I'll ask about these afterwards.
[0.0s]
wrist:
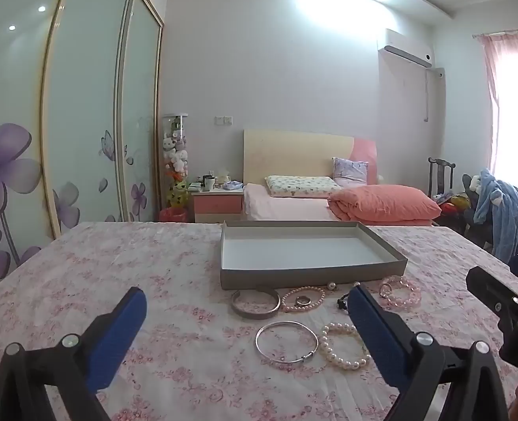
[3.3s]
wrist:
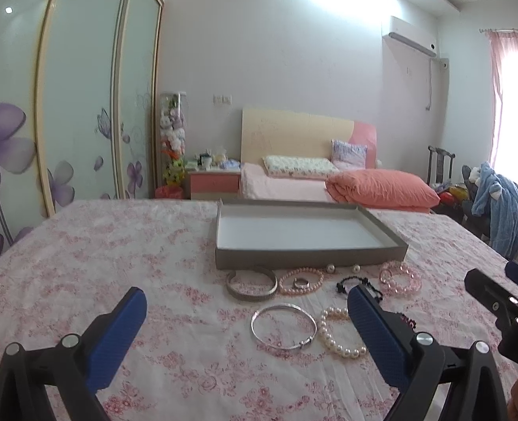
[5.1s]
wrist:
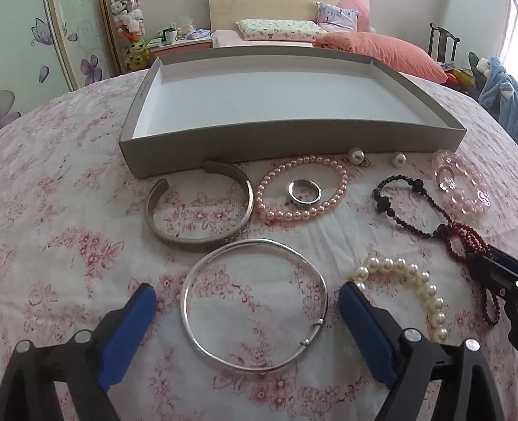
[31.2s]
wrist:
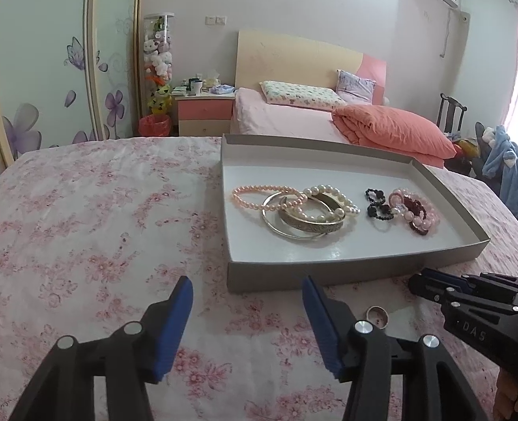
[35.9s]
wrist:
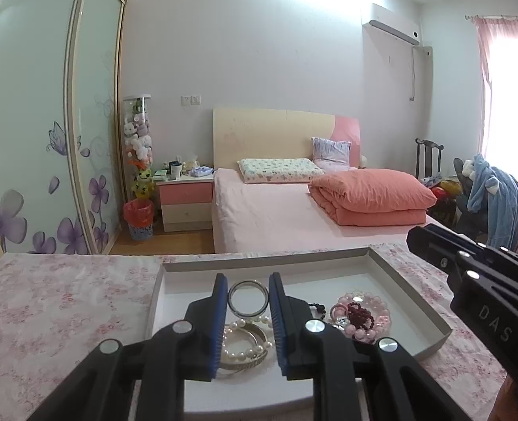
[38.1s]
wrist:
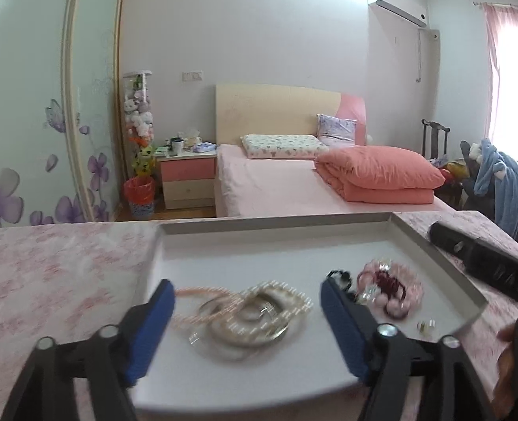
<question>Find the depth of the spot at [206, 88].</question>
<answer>Approx. 1.90 m.</answer>
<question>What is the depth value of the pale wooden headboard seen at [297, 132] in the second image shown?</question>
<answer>Approx. 2.33 m.</answer>
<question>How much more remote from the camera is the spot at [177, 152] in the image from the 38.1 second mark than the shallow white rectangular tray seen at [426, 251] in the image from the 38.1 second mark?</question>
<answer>Approx. 1.57 m.</answer>
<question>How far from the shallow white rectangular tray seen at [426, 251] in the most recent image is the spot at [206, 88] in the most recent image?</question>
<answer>Approx. 2.11 m.</answer>
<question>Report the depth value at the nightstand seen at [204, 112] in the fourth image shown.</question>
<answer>Approx. 1.79 m.</answer>
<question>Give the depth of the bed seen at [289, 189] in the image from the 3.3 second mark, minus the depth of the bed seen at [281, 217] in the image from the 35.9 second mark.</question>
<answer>0.44 m.</answer>
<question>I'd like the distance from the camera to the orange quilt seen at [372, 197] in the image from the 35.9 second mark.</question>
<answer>Approx. 1.17 m.</answer>
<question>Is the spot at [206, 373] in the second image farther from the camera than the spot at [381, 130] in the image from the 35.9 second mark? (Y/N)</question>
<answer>N.</answer>
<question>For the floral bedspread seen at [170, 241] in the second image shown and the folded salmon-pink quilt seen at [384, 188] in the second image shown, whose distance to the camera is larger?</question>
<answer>The folded salmon-pink quilt.</answer>
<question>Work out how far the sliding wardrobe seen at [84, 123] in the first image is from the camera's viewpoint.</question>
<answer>Approx. 1.00 m.</answer>
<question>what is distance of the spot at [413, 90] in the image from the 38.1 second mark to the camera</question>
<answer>Approx. 2.25 m.</answer>
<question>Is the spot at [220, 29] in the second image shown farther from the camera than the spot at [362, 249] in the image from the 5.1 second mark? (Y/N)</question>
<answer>Y.</answer>
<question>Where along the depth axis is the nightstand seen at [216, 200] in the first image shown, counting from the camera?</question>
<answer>Approx. 2.16 m.</answer>
